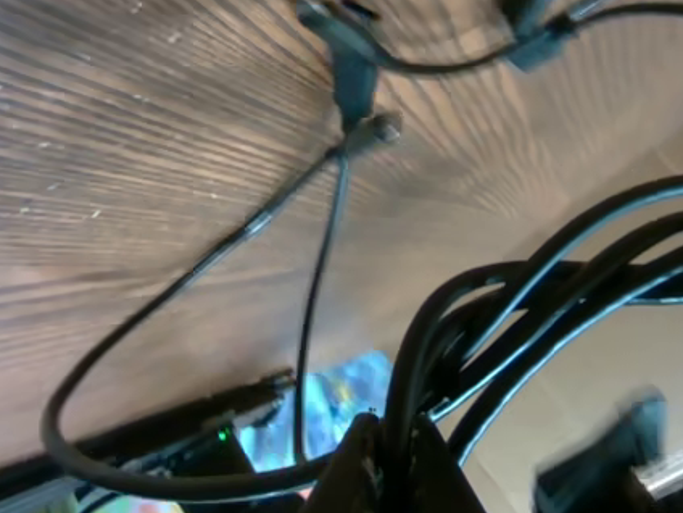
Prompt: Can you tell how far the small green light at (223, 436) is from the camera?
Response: 47.7 cm

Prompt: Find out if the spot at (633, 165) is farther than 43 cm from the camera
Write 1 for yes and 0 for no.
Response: 1

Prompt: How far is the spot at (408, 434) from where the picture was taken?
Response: 8.3 cm

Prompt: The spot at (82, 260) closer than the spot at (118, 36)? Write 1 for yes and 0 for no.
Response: 0

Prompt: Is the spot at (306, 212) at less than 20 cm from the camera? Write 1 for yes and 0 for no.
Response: 0

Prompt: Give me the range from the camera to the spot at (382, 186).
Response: 28.9 cm

